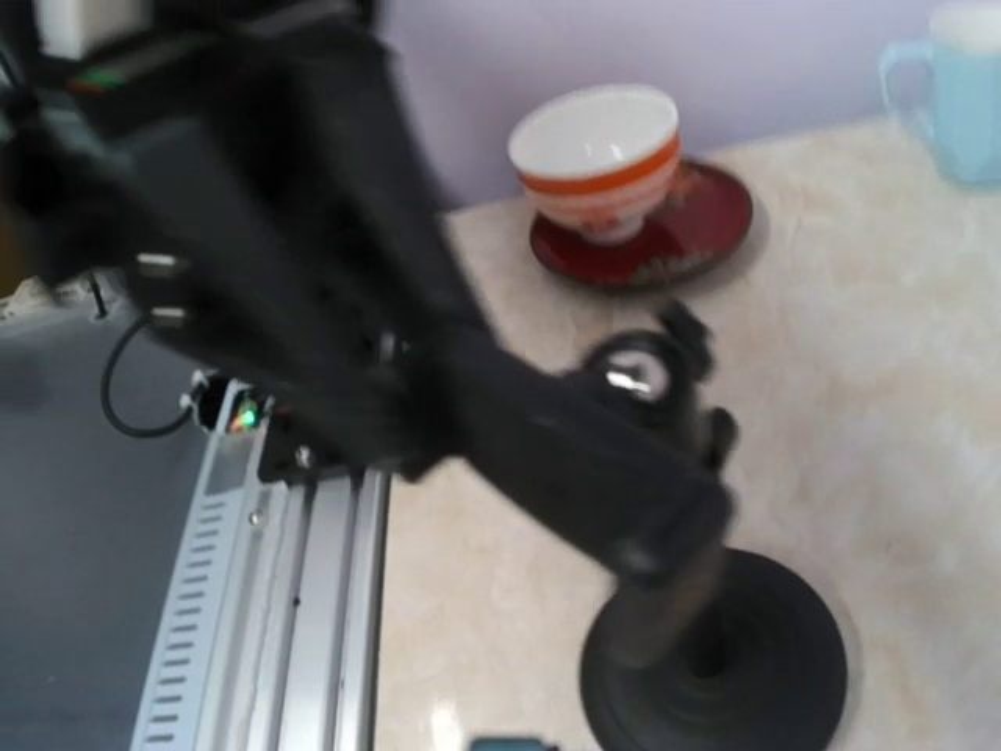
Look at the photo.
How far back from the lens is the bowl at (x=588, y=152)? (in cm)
56.6 cm
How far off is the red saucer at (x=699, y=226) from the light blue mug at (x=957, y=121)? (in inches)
7.6 in
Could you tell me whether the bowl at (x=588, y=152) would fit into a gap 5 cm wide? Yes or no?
No
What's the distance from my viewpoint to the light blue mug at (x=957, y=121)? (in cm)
47.9 cm
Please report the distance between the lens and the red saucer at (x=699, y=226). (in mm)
549 mm
